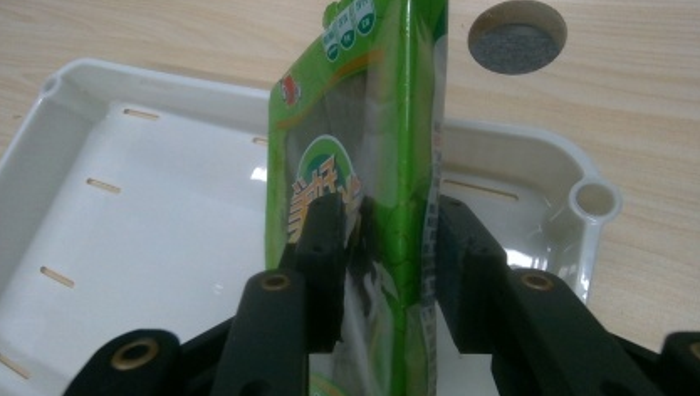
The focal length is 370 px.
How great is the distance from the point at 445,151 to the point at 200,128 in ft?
0.53

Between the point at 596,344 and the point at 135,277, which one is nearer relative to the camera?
the point at 596,344

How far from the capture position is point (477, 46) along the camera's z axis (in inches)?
8.25

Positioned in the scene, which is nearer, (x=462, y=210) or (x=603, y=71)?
(x=462, y=210)

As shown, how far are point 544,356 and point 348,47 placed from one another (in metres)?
0.09

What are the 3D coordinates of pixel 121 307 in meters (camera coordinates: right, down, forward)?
(-0.135, 0.065, 0.214)

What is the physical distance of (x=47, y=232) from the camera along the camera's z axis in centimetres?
24.8

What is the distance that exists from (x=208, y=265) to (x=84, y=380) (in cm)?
16.3

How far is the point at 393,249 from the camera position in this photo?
0.08m

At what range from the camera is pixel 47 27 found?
333 millimetres

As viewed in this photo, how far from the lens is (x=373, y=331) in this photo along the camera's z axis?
0.08m

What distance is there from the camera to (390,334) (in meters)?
0.08

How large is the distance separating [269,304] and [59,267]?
248mm

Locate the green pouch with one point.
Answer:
[365,165]

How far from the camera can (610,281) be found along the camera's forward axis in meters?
0.15

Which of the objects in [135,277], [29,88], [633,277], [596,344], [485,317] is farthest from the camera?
[29,88]

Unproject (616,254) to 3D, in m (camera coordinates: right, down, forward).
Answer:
(0.114, 0.024, 0.154)

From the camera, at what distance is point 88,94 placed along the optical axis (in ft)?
0.84
